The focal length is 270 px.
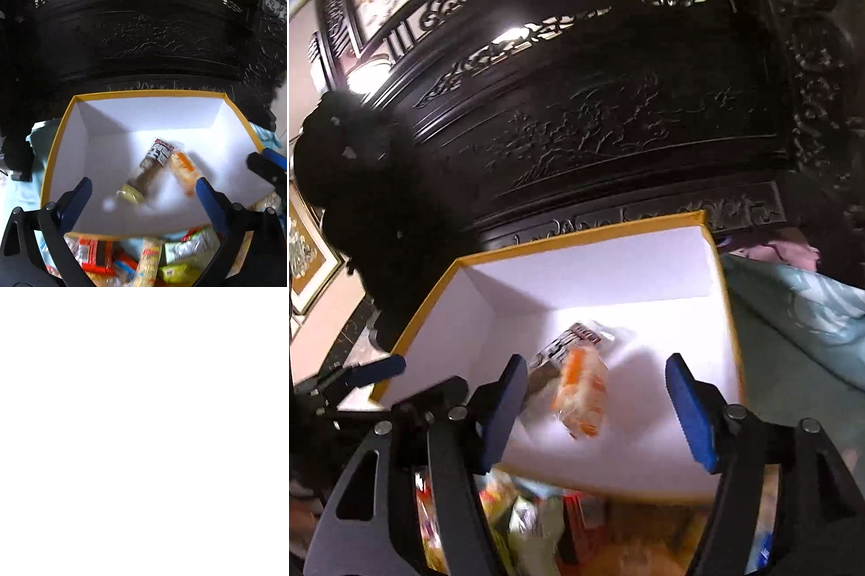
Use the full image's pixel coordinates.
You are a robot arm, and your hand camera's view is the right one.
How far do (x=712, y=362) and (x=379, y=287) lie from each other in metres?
0.50

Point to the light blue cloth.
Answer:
(836, 354)

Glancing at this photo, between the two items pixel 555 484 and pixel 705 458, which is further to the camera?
pixel 555 484

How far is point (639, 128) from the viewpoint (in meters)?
0.27

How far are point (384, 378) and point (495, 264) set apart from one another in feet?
0.66

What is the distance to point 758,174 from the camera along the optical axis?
264 millimetres

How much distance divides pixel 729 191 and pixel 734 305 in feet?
0.46

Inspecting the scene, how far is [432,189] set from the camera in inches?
14.82

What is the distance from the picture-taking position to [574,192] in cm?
34.6

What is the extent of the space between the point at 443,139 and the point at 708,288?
40.2 cm

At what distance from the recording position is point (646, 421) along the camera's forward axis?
8.81 inches

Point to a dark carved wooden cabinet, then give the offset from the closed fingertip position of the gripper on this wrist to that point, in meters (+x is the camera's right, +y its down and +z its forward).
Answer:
[623,124], offset (0.039, -0.227, 0.143)

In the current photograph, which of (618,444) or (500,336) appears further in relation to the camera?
(500,336)

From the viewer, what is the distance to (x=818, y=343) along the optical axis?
18.5 cm

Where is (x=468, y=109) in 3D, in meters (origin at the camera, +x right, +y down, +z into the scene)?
(-0.146, -0.230, 0.281)

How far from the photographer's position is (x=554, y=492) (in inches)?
7.86

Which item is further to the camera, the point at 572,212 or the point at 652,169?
the point at 572,212

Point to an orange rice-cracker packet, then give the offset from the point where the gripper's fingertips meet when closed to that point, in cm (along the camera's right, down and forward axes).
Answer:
[580, 389], offset (-0.9, 4.8, 8.8)

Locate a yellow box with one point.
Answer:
(726, 320)

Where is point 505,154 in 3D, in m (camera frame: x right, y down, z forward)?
(-0.097, -0.176, 0.322)

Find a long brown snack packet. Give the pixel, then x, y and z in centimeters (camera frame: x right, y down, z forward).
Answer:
(552, 354), at (-2.7, 7.2, 29.0)

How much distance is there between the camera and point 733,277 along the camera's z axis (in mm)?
285
